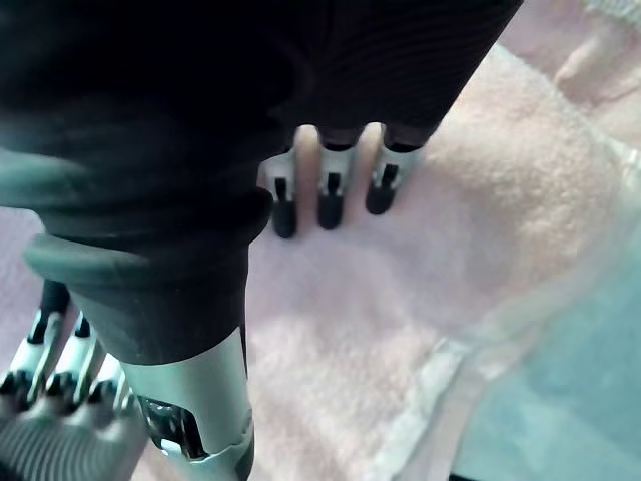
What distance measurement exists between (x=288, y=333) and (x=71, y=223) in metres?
0.14

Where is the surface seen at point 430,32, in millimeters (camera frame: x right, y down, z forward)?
(25, -47, 64)

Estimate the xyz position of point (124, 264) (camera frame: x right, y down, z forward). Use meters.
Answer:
(-0.035, 0.002, 0.056)

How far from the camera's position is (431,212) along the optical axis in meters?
0.18

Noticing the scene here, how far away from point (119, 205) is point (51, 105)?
16 mm

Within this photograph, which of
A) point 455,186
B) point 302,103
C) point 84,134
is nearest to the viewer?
point 84,134

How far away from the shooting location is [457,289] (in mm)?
189

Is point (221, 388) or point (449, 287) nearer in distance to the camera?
point (221, 388)

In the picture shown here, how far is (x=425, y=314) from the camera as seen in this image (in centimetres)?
19.0

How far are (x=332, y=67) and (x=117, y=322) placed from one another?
0.236ft

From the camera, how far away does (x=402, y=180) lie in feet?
0.56

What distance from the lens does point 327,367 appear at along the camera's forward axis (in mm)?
183

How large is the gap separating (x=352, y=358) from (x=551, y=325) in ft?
0.41

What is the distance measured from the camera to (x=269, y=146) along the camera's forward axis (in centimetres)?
6.3

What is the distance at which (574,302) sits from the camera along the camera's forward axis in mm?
184

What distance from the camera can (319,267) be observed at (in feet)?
0.63

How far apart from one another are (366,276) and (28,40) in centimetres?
17.6

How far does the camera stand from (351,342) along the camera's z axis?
0.19 meters

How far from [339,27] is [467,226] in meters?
0.15

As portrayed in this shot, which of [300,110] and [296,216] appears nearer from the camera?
[300,110]

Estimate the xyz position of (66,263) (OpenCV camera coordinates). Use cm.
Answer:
(-4.6, 0.2, 5.7)

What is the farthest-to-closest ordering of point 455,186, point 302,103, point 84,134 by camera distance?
point 455,186, point 302,103, point 84,134

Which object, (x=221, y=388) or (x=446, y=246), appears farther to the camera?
(x=446, y=246)
